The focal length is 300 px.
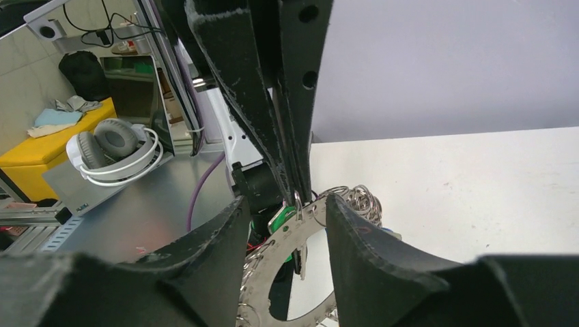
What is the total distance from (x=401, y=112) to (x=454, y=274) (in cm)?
69.1

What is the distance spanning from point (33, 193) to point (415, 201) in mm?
2636

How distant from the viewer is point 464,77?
23.94 inches

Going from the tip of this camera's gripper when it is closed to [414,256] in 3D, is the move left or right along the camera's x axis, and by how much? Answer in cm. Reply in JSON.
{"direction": "right", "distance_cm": 3.2}

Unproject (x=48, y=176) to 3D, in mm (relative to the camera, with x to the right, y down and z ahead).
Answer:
(-620, 26, 747)

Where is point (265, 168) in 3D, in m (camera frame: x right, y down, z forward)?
(-0.035, 0.004, 0.413)

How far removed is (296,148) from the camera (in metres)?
0.157

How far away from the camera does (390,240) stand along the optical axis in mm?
88

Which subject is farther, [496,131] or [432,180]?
[496,131]

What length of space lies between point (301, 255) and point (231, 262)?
106 mm

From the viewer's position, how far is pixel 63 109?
236.5cm

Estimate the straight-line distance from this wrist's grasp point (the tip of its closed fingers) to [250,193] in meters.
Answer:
0.269

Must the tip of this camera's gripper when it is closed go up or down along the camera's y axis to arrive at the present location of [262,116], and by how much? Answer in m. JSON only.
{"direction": "up", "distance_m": 0.042}

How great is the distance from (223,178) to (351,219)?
56.6 centimetres

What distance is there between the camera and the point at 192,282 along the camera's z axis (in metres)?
0.063

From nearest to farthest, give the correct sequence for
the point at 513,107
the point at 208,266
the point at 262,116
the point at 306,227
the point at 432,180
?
the point at 208,266 < the point at 262,116 < the point at 306,227 < the point at 432,180 < the point at 513,107

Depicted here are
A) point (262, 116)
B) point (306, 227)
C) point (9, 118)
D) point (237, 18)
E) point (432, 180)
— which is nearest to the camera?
point (237, 18)

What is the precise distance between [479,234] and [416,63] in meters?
0.361

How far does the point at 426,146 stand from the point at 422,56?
18.4 cm

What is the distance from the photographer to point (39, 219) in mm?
624

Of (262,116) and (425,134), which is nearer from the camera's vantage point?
(262,116)

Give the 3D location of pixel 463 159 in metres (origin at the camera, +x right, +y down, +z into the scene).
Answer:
(0.333, -0.013, 0.563)

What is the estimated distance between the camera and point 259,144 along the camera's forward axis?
157mm

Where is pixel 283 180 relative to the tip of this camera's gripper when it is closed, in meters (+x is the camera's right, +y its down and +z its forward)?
(-0.003, -0.010, 0.019)

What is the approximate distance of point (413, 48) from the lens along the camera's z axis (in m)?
0.591

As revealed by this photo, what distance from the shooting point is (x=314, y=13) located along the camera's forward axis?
0.356 feet

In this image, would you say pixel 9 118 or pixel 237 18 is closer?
pixel 237 18
